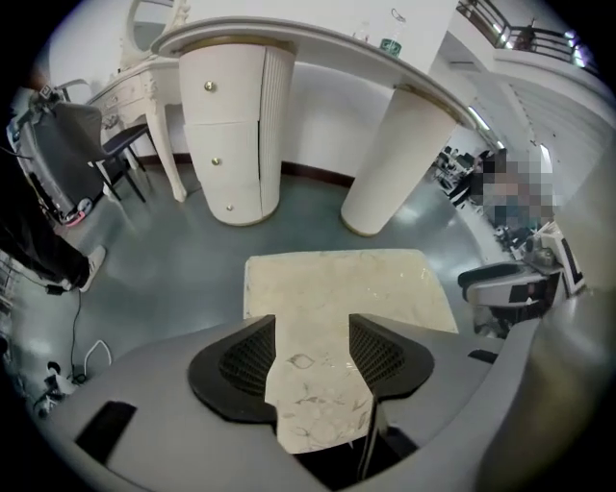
The spot at <361, 117> lies at roughly 700 mm from the camera.
The spot at <239, 122> is at a depth of 321 mm.
The dressing bench at pixel <235, 144> has a depth from the camera of 366 mm.
The segment joining the dressing bench at pixel <235, 144> and the spot at <254, 253> has a length of 434 mm.
